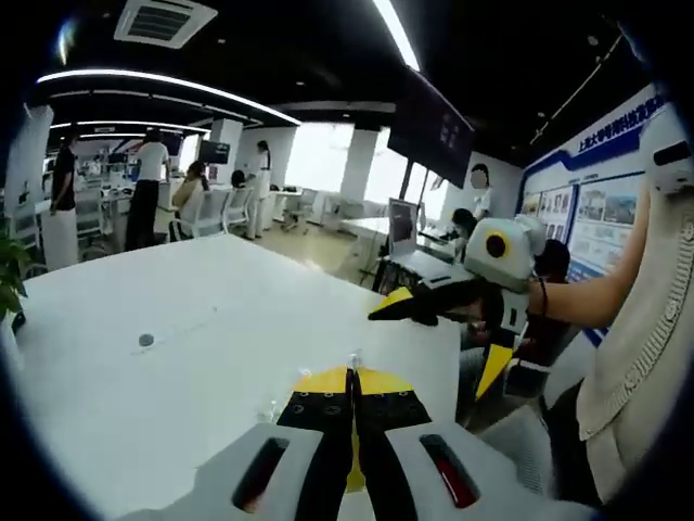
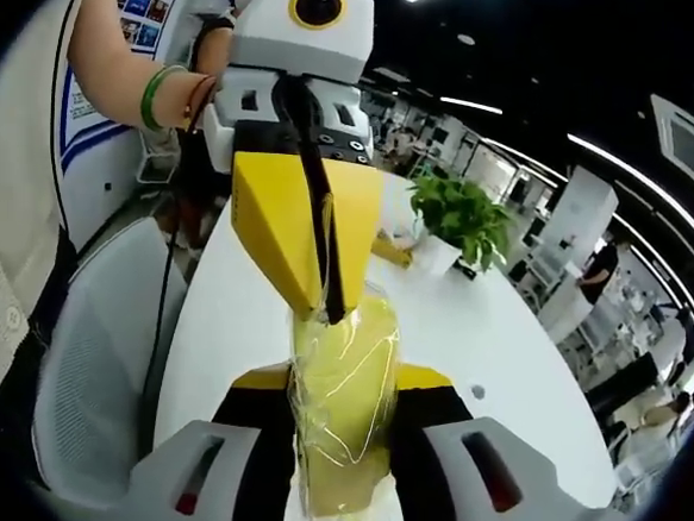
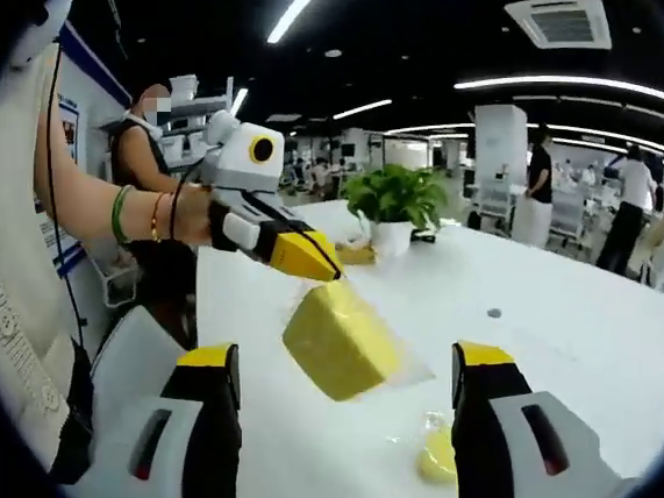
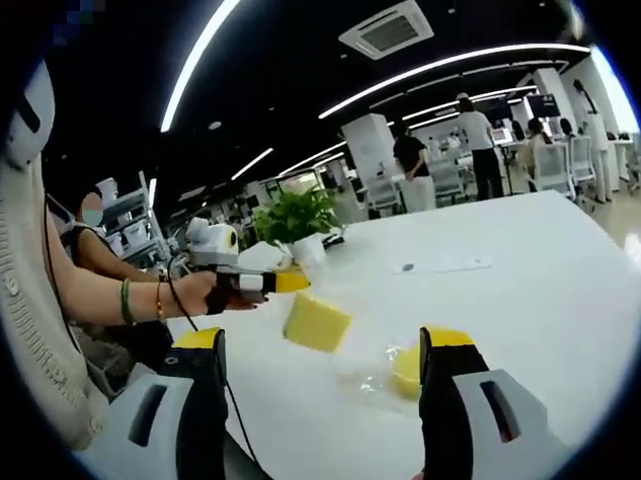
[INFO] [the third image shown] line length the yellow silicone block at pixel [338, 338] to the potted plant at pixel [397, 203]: 64 cm
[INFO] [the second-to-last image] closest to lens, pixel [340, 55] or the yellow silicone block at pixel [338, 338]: the yellow silicone block at pixel [338, 338]
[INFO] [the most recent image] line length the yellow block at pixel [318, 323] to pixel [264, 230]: 67 cm
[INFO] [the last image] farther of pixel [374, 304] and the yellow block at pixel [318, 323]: pixel [374, 304]
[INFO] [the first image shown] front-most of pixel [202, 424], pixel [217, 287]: pixel [202, 424]
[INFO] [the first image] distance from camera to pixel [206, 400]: 27 cm
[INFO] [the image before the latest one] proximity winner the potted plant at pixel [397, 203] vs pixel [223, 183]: pixel [223, 183]
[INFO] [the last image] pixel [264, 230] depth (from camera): 89 cm
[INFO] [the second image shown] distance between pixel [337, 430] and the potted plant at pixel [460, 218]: 68 cm
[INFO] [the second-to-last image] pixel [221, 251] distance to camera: 103 cm
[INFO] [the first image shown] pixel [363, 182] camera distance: 493 cm
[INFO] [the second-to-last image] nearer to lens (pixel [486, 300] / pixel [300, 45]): pixel [486, 300]
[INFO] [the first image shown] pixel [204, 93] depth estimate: 325 cm
